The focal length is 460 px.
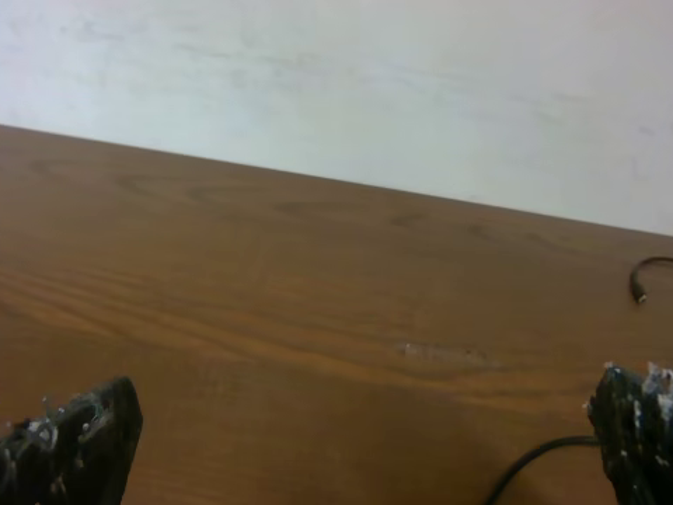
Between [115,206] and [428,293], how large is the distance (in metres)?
0.34

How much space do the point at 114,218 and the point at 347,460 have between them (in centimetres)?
34.7

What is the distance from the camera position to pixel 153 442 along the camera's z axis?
267 mm

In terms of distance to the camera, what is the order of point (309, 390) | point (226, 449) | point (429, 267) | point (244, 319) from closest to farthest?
point (226, 449)
point (309, 390)
point (244, 319)
point (429, 267)

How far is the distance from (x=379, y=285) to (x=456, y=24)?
12.51 inches

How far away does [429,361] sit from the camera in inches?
13.53

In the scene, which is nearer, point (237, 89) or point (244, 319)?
point (244, 319)

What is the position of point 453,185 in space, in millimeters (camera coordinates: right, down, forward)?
(158, -90, 605)

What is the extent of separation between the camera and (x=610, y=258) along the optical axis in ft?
1.68

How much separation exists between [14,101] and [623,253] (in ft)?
2.71

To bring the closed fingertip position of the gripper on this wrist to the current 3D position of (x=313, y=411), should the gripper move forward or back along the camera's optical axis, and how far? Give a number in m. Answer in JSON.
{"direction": "forward", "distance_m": 0.200}

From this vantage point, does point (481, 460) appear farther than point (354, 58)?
No

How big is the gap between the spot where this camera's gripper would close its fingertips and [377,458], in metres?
0.20

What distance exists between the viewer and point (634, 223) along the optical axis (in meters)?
0.59

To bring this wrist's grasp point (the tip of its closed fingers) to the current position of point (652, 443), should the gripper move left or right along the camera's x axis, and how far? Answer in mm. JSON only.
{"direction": "right", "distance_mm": 46}

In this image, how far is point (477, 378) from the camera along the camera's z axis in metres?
0.33

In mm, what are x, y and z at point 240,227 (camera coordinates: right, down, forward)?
(-100, -26, 483)

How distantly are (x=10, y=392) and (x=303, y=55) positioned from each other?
447mm

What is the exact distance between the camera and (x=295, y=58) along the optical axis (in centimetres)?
55.3

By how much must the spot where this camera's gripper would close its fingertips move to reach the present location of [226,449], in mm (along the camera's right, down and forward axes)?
(-68, 80, 173)

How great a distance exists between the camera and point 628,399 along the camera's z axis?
0.08 metres

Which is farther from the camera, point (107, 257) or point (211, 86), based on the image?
point (211, 86)

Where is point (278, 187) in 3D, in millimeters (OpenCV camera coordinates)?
(-73, -82, 578)

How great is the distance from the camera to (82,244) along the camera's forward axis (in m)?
0.43

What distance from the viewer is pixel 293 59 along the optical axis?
21.80 inches

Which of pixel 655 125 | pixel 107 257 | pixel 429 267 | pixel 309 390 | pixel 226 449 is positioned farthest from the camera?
pixel 655 125

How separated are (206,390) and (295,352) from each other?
0.223 ft
